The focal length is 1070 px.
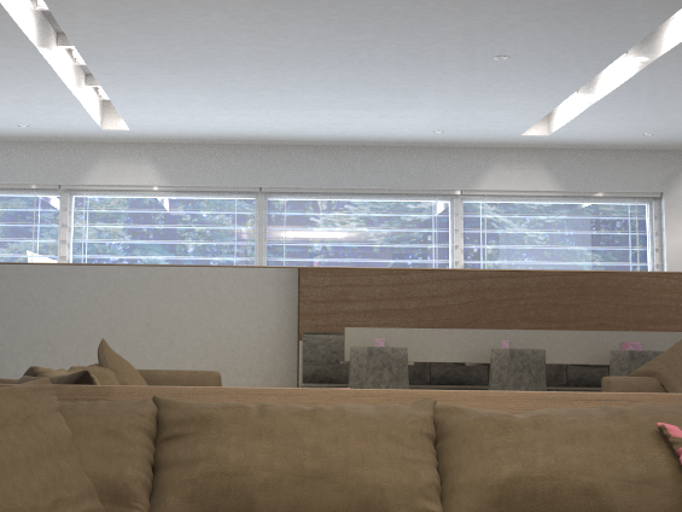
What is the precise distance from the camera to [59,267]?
111 inches

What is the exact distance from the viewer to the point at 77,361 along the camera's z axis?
2.81 m

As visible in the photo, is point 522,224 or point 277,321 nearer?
point 277,321

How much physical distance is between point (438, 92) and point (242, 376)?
485cm

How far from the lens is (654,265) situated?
31.7ft

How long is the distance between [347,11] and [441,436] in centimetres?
336

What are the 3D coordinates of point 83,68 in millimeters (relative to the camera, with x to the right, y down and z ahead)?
(-1887, -1377, 7668)

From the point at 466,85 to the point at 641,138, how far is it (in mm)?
2552

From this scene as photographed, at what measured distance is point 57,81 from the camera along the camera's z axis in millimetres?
7030

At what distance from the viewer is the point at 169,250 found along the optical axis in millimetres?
9439

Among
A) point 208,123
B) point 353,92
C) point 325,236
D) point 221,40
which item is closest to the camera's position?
point 221,40

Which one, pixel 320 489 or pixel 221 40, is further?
pixel 221 40

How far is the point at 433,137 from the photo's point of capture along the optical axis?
9044 mm

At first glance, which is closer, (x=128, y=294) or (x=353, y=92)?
(x=128, y=294)

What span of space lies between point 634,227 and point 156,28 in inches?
215

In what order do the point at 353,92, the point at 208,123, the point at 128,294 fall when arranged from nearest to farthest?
the point at 128,294 < the point at 353,92 < the point at 208,123

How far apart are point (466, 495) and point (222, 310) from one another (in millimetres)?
800

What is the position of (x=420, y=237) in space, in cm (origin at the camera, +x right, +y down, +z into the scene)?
(71, -17, 961)

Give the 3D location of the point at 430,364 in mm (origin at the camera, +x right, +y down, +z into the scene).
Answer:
(235, 285, 2876)

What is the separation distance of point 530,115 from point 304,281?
221 inches

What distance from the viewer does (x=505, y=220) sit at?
9666 mm

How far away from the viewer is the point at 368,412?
8.58ft

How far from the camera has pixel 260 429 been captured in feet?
8.32
